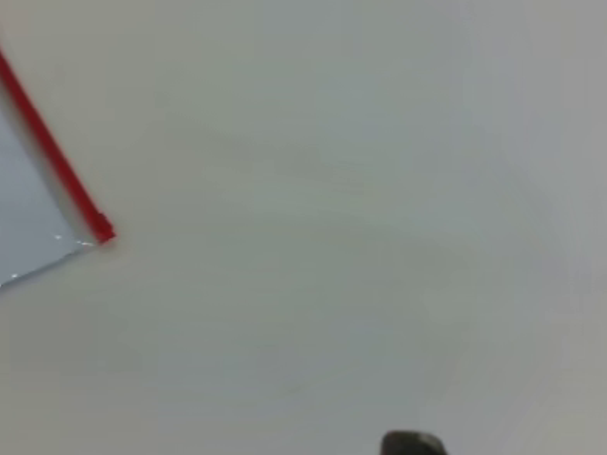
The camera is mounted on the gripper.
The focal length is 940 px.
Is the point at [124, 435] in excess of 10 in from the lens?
yes
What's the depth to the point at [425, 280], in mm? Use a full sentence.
The point at [425, 280] appears at a camera distance of 546 mm.
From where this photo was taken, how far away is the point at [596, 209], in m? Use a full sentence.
The z-distance from the camera to the point at [596, 209] is 0.590 m.
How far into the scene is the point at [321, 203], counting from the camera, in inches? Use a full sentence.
The point at [321, 203] sits 22.2 in from the camera.
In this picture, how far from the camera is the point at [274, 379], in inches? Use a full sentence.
Relative to the camera, the point at [274, 379] sits at a depth of 19.7 in.
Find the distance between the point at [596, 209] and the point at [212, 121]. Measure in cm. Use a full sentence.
The straight-line distance between the point at [596, 209] and the point at [212, 121] is 24.2 cm.
